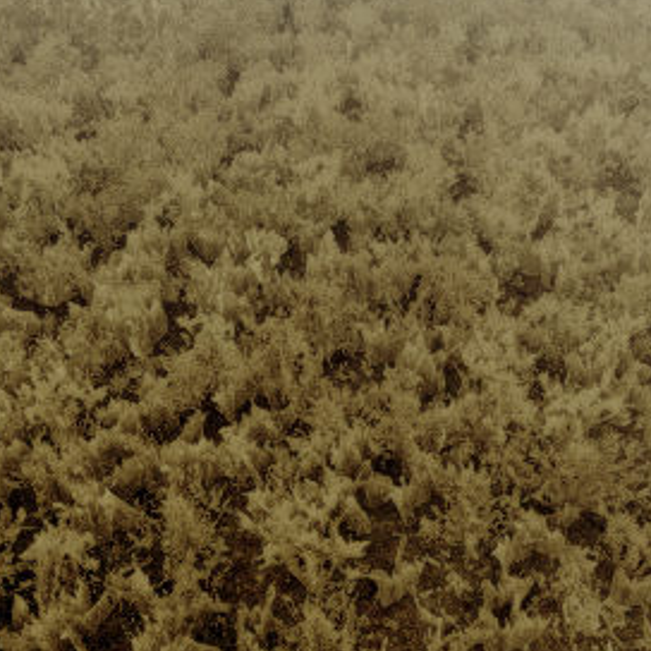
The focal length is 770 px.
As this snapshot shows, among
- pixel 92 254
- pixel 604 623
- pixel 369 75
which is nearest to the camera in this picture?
pixel 604 623

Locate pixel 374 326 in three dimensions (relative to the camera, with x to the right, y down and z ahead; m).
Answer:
(0.34, -0.01, 5.16)

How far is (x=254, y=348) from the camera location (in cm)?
505

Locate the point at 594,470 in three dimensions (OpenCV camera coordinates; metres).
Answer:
(1.43, 0.75, 4.07)

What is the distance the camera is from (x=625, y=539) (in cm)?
432

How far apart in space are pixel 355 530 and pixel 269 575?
0.54 metres

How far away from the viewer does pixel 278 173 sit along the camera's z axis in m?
6.79

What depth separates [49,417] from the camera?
184 inches

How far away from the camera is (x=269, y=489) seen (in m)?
4.55

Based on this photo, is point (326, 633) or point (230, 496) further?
point (230, 496)

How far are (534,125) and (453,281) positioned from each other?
2.97 meters

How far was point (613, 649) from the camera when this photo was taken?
154 inches

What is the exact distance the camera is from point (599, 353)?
191 inches

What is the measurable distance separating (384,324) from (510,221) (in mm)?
1257

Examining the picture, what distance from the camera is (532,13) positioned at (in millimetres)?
8367

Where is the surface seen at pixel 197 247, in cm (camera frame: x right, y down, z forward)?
(-102, -64, 614)

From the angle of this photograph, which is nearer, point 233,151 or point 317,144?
point 317,144

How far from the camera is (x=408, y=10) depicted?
8234mm

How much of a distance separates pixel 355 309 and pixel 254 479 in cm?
156

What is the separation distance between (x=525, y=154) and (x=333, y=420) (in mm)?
3194

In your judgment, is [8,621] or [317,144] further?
[317,144]

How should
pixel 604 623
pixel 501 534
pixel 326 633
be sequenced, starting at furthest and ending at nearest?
pixel 501 534 > pixel 604 623 > pixel 326 633

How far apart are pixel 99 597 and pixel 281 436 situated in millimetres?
1315
